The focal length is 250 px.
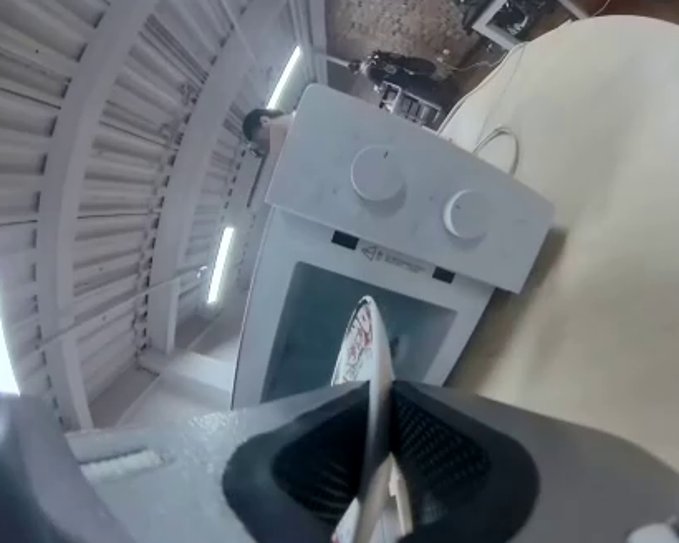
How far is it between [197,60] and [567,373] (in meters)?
3.370

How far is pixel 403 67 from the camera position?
8.488ft

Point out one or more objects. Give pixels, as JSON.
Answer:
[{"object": "plate", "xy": [363, 340]}]

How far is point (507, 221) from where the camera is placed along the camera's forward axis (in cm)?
16.8

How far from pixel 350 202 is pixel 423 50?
14.450ft

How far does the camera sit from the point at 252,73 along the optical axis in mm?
3104

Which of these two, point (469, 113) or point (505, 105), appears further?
point (469, 113)

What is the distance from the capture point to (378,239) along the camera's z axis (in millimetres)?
178

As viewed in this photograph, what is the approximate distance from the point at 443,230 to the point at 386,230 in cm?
4.3

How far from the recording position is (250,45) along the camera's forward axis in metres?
2.279

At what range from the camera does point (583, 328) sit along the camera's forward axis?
134 millimetres

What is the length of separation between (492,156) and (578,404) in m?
0.363

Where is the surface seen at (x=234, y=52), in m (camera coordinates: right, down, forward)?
(-1.299, -2.438, 2.250)

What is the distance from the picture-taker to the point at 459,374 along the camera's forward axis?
271 millimetres

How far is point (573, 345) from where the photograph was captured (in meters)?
0.140

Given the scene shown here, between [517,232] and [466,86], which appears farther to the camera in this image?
[466,86]

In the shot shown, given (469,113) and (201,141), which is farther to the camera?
(201,141)

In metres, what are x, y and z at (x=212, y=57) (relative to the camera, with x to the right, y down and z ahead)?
(-1.509, -2.323, 2.183)
